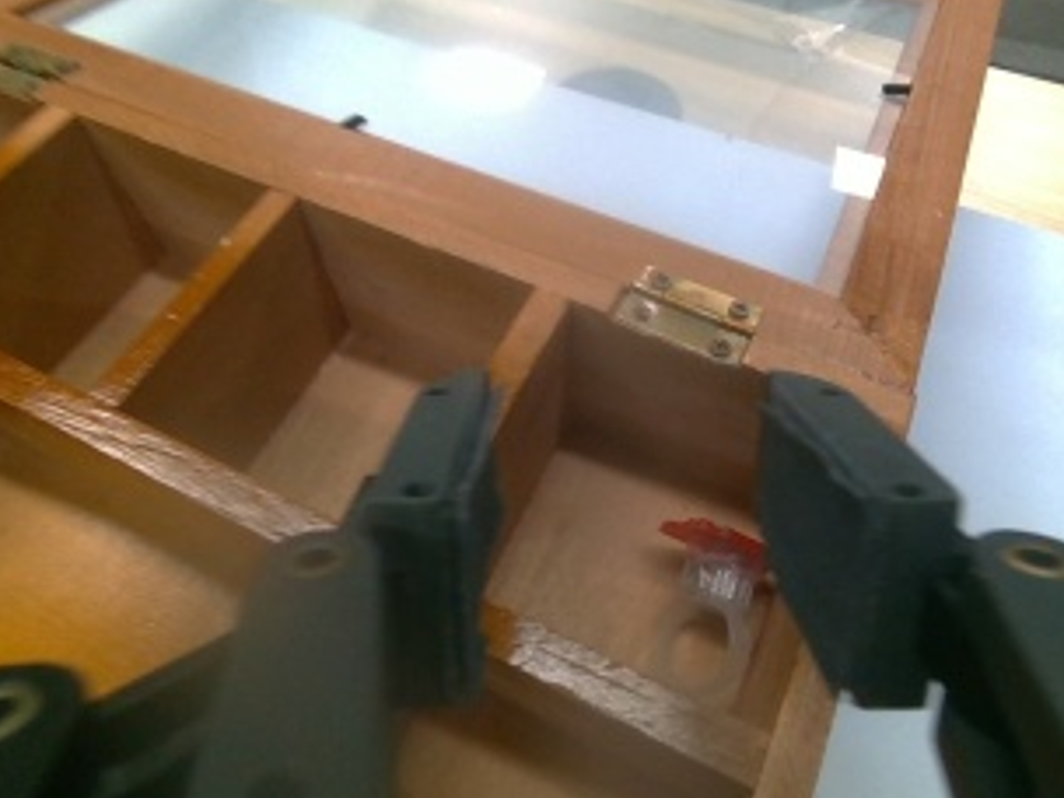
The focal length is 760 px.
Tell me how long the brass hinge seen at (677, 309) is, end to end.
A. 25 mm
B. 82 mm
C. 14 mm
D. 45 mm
A. 25 mm

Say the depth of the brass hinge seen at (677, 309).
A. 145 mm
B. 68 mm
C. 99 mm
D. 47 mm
A. 145 mm

